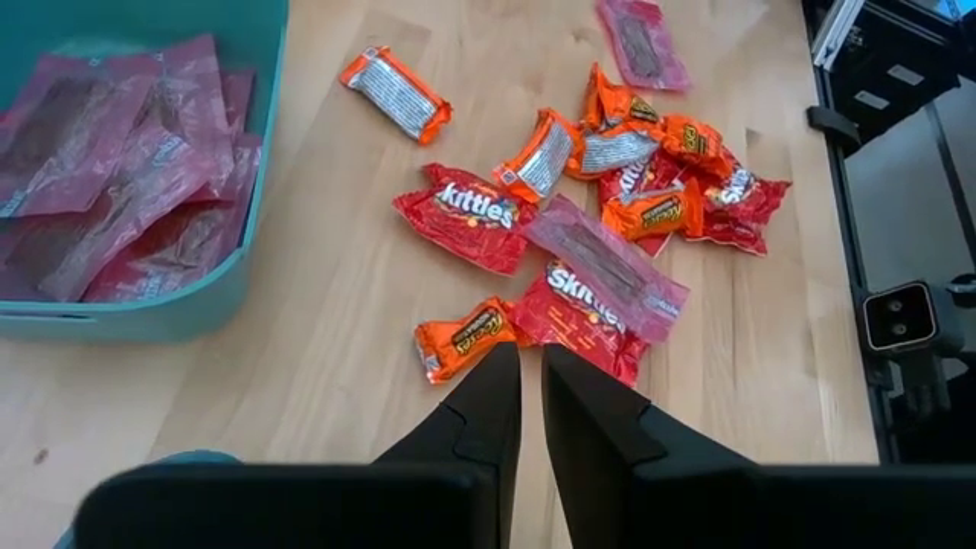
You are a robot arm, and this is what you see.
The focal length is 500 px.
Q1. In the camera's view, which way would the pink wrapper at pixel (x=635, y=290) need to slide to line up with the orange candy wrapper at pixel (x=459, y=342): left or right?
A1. left

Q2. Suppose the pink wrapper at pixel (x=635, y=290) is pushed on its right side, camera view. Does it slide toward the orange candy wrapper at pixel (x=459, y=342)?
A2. yes

